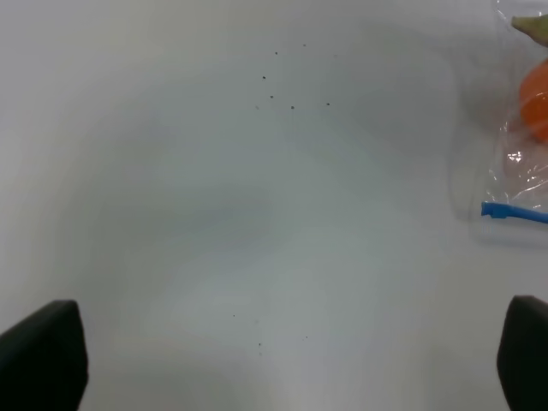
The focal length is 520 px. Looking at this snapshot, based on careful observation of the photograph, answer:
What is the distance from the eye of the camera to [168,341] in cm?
36.3

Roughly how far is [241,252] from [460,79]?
0.884 feet

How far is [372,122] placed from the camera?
467 mm

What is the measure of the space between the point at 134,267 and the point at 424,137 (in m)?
0.267

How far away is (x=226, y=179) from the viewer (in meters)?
0.436

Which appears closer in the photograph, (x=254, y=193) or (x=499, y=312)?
(x=499, y=312)

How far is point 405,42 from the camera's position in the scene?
0.521m

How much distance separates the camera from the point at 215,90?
1.609 ft

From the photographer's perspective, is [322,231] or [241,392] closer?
[241,392]

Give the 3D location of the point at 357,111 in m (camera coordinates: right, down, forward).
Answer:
(0.076, -0.083, 0.473)

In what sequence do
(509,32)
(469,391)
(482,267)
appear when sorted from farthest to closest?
(509,32)
(482,267)
(469,391)

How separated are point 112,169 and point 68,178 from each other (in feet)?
0.120

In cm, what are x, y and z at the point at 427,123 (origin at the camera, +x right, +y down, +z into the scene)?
(13.7, -7.0, 46.4)

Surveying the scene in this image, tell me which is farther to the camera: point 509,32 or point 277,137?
point 509,32

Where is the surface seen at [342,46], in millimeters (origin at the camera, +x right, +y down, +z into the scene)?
(68, -155, 520)

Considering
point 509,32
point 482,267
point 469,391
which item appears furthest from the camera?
point 509,32

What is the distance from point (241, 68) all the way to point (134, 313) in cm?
25.6

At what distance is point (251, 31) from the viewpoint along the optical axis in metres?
0.534

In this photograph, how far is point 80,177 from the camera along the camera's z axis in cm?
43.9

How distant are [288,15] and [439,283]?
0.320 meters

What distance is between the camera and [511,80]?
1.610 feet

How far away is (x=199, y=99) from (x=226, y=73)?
41 millimetres

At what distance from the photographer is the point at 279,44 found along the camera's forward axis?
524mm
